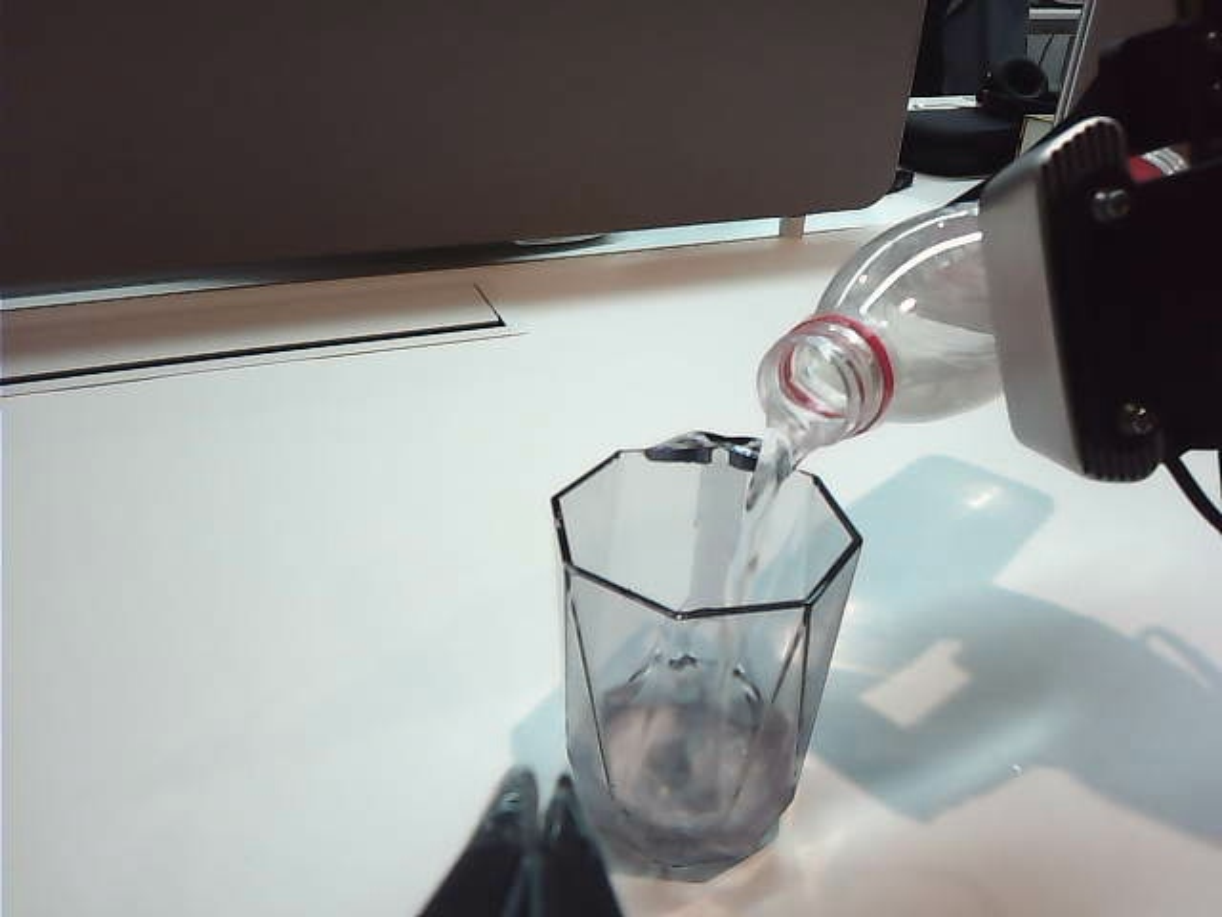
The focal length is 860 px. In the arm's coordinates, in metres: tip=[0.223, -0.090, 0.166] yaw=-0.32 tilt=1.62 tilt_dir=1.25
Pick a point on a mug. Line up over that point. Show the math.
Mug: pixel (703, 650)
Where the gripper would land: below the picture
Offset right in the picture ≈ 0.025 m
Offset up in the picture ≈ 0.095 m
Picture right, in the arm's axes = (cos(yaw), sin(yaw)) = (cos(-0.32), sin(-0.32)) = (0.949, -0.315)
Picture up, in the arm's axes = (-sin(yaw), cos(yaw)) = (0.315, 0.949)
Move = offset right × picture right + offset up × picture up = 0.025 × (0.949, -0.315) + 0.095 × (0.315, 0.949) = (0.054, 0.082) m
New position = tip + move = (0.223, -0.090) + (0.054, 0.082) = (0.277, -0.008) m
Distance to move = √(0.054² + 0.082²) = 0.098 m
Lined up to begin with (within 0.02 m)? 0.098 ≥ 0.02, so no
